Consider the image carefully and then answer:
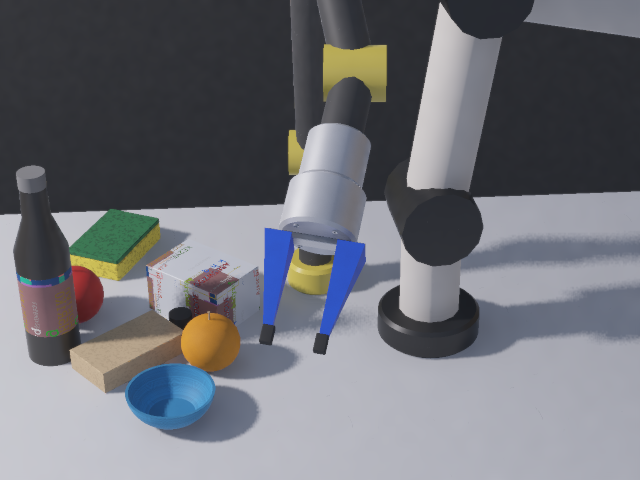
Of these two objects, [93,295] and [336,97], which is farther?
[93,295]

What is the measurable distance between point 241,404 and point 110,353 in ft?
0.526

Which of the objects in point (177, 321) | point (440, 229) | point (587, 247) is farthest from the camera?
point (587, 247)

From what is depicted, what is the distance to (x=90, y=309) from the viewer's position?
59.86 inches

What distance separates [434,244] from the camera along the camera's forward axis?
55.55 inches

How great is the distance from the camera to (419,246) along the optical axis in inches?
55.48

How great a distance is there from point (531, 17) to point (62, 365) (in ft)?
2.102

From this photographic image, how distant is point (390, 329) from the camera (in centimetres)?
148.3

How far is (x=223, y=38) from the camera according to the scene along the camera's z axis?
6.422 feet

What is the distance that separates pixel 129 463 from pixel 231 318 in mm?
252

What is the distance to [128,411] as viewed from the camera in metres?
1.404

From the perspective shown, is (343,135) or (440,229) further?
(440,229)

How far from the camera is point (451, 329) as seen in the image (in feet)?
4.819

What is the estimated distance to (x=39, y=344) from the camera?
1.462 meters

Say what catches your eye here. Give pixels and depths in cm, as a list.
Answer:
- bottle [44, 275]: 141.4 cm
- sponge [115, 243]: 164.4 cm

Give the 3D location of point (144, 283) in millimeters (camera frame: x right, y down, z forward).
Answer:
(-217, 54, 1621)

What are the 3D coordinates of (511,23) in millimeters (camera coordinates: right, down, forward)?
(189, -213, 1293)

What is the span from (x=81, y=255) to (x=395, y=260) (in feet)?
1.289
